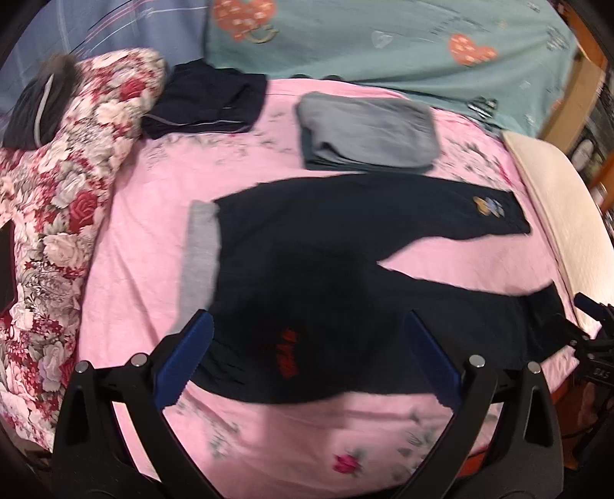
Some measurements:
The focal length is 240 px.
- pixel of the folded dark garment: x=207, y=104
